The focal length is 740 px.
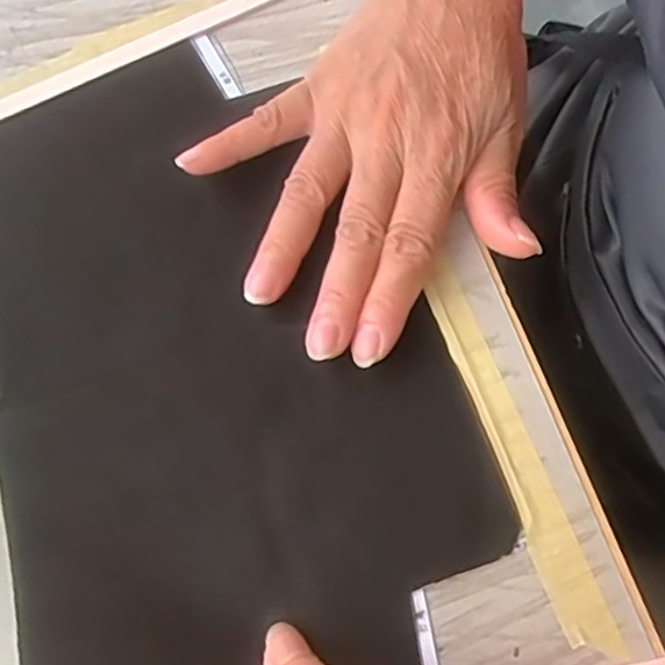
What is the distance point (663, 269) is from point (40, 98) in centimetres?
28.2

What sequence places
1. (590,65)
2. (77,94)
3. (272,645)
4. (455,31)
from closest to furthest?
1. (272,645)
2. (455,31)
3. (77,94)
4. (590,65)

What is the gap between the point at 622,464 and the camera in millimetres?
379

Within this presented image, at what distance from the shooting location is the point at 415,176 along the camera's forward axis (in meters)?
0.28

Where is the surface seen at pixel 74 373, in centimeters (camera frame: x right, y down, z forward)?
(-9.9, 1.6, 29.1)

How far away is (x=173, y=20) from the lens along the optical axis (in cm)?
33.9

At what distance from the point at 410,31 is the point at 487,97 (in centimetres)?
4.0

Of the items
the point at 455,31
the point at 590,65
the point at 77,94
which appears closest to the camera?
the point at 455,31

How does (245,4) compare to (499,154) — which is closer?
(499,154)

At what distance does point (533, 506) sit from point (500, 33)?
0.604 feet

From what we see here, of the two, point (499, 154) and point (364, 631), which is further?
point (499, 154)

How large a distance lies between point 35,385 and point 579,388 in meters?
0.27

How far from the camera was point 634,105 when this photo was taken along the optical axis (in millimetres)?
328

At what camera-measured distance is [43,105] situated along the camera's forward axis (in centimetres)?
32.9

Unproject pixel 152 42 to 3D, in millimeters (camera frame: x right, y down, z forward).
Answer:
(-80, -131, 335)

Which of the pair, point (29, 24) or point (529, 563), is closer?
point (529, 563)

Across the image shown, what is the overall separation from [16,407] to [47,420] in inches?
0.50

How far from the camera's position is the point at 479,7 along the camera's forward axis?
0.29 m

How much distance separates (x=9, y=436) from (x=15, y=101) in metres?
0.15

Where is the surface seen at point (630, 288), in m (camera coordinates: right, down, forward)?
(0.140, -0.021, 0.338)

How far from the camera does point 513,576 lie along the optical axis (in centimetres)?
26.3

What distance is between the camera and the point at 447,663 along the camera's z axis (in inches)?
10.05

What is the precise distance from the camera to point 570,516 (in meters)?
0.27
